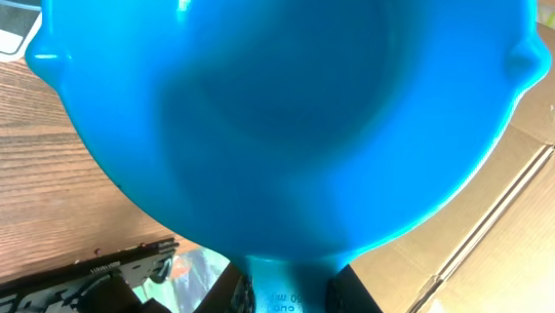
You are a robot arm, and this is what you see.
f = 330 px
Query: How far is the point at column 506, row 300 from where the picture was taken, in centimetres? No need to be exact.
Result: ~72 centimetres
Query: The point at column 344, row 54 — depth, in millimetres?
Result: ~92 millimetres
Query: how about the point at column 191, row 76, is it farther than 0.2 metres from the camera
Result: no
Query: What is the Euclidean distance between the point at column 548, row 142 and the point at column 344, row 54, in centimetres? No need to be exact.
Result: ~80 centimetres
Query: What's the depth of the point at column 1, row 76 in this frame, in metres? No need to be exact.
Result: ~0.26 metres
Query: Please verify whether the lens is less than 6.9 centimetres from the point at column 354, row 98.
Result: no
